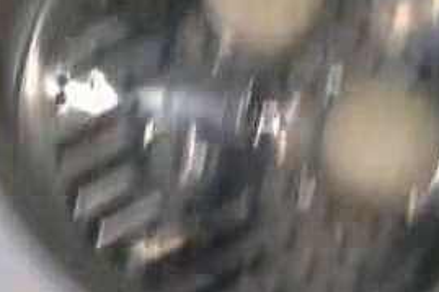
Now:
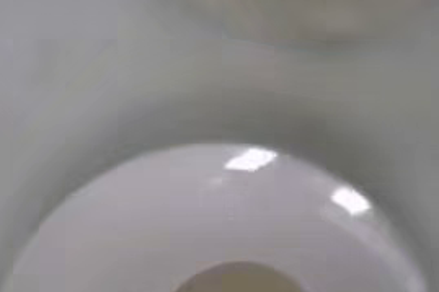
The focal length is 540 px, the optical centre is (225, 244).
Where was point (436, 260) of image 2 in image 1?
out of view
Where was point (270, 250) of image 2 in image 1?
out of view
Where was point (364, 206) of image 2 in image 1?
out of view
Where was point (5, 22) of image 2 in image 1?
out of view
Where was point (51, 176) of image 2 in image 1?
out of view
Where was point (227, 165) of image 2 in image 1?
out of view
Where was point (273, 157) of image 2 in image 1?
out of view
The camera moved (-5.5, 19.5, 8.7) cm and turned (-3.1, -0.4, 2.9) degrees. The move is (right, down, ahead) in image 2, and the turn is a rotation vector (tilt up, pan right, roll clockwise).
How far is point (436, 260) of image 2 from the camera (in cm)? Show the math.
Same point in image 1: out of view, so can't triangulate
Depth by eye ≈ 40.9 cm
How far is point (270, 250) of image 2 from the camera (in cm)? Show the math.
Same point in image 1: out of view, so can't triangulate
Depth by eye ≈ 38.9 cm
